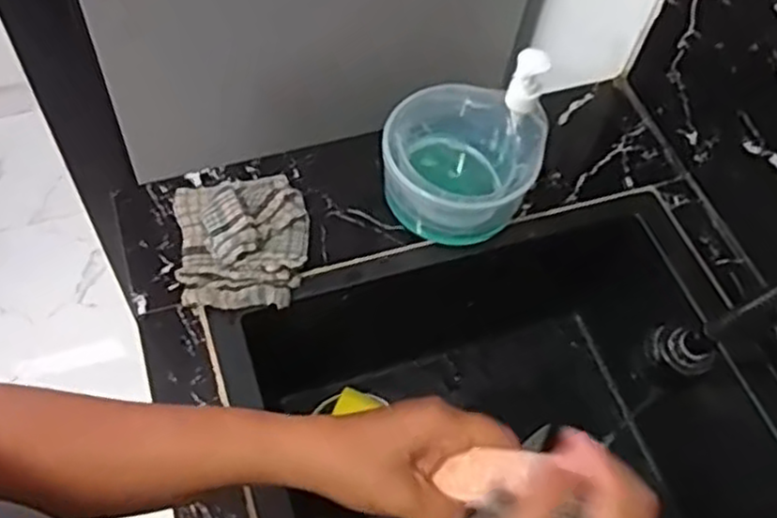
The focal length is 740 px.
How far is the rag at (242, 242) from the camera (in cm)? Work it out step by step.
Edge pixels: (175, 219), (310, 220)
Real size ≈ 13.5 cm
Size in the image = √((310 − 175)² + (220 − 219)²) = 135 px
Distance = focal length × real size / size in the image = 740 × 13.5 / 135 = 74.0 cm
